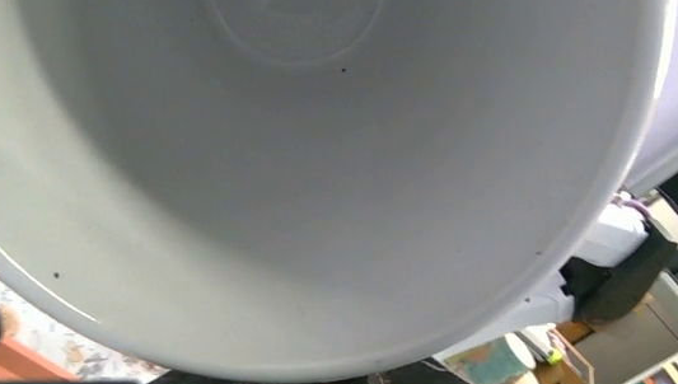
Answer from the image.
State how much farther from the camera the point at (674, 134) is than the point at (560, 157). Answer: My estimate is 713 millimeters.
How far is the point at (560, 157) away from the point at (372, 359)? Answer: About 43 millimeters, straight-line.
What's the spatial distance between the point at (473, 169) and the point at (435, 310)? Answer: Estimated: 28 millimeters.
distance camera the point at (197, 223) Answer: I'd estimate 98 millimeters.
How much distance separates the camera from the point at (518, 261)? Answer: 82 millimeters from the camera.
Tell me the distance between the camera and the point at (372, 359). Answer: 81 millimeters, roughly.
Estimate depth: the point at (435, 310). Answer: About 82 millimeters.
